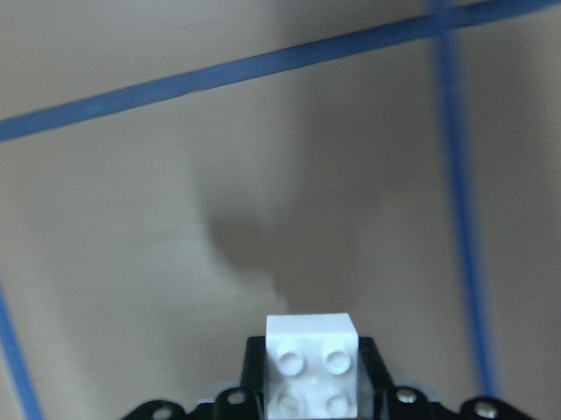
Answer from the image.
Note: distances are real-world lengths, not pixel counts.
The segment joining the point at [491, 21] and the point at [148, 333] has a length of 24.9 cm.
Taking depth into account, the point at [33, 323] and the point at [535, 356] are 28.6 cm apart.
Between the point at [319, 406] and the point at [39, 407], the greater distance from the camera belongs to the point at [39, 407].
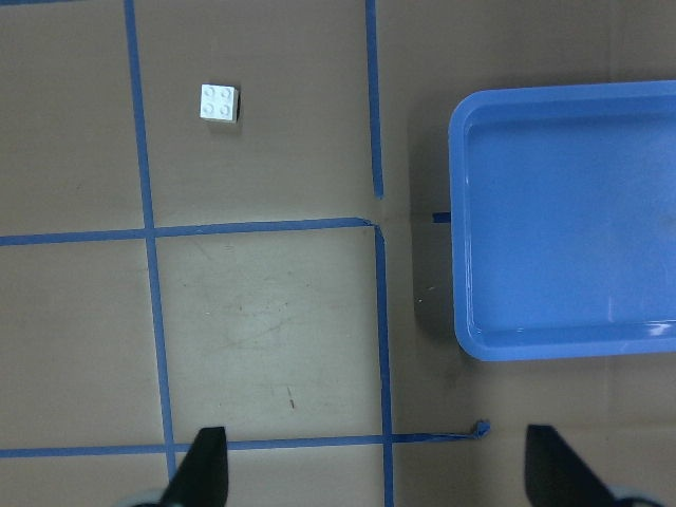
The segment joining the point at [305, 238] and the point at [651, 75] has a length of 38.5 cm.
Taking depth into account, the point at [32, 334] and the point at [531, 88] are 57.4 cm apart.
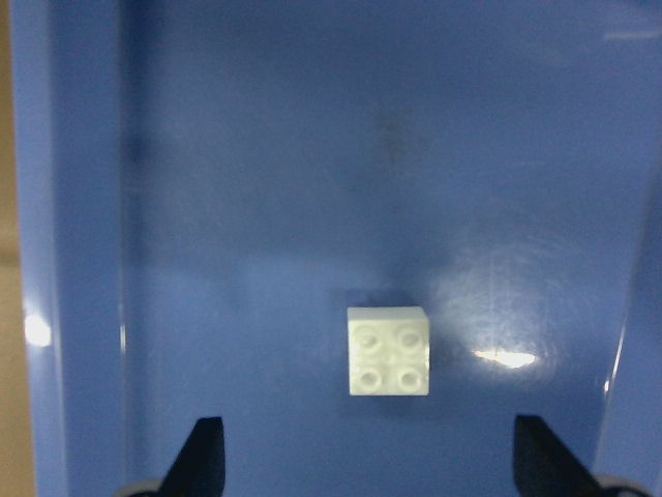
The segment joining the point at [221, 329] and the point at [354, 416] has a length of 7.3 cm.
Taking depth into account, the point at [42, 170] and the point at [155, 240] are 5.1 cm apart.
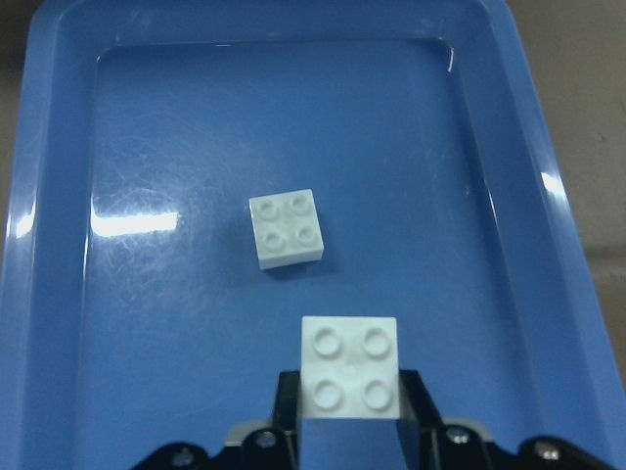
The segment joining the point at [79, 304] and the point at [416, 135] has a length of 20.0 cm.
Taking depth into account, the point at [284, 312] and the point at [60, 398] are 10.5 cm apart.
